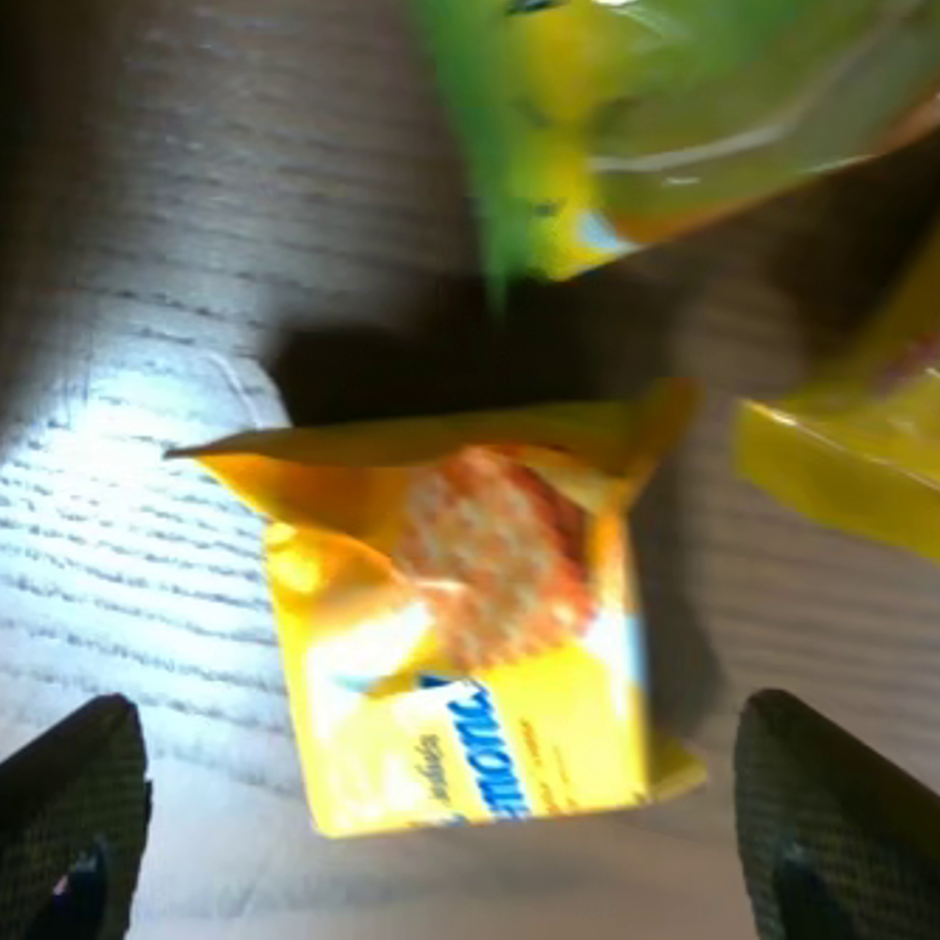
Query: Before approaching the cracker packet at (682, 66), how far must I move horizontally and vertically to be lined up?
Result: right: 2.3 centimeters, then up: 6.7 centimeters
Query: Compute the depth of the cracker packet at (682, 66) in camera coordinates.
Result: 8.3 centimeters
